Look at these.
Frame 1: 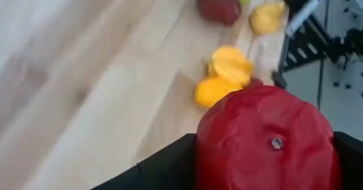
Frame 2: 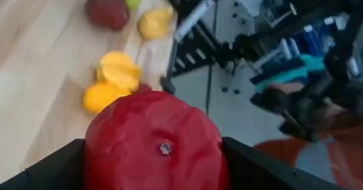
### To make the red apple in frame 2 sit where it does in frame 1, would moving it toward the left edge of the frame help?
no

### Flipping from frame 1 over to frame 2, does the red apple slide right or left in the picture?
left

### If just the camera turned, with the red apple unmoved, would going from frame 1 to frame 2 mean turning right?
yes

